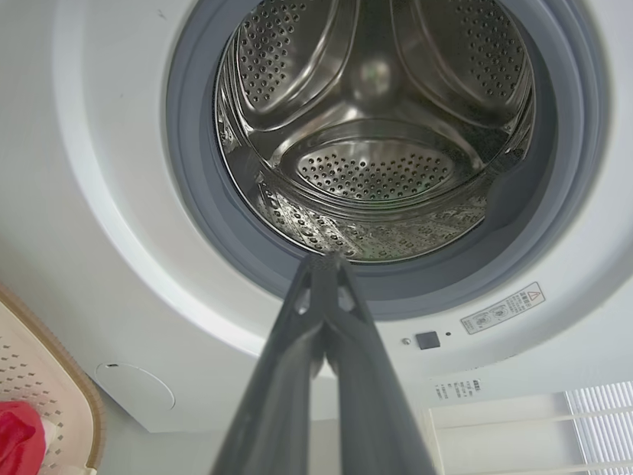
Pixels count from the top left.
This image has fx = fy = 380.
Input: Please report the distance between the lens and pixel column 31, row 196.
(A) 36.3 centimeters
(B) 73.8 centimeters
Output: A
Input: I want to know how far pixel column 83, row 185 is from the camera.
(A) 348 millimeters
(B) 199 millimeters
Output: A
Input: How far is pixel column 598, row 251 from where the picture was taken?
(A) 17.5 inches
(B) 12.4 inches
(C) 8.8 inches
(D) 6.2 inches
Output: B
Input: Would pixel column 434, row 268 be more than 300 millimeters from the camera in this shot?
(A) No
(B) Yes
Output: B
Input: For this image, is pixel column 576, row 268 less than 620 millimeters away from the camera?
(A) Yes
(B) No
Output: A
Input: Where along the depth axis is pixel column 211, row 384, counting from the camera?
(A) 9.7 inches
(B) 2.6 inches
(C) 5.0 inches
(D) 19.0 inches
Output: D
